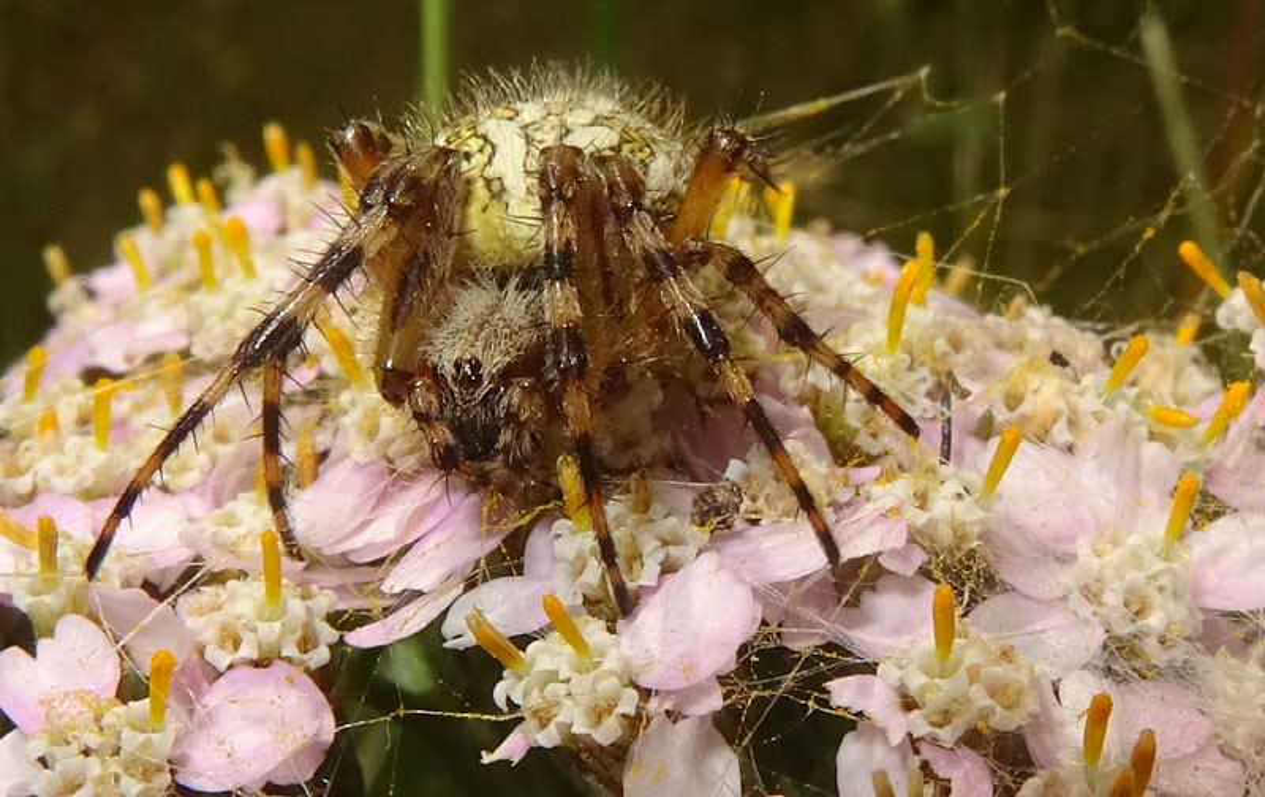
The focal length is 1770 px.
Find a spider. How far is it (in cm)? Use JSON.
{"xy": [528, 285], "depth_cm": 3.8}
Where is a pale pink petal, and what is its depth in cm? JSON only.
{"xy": [690, 625], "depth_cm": 3.3}
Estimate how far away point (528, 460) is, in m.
0.036
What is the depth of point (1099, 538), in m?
0.036
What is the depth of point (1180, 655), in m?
0.034
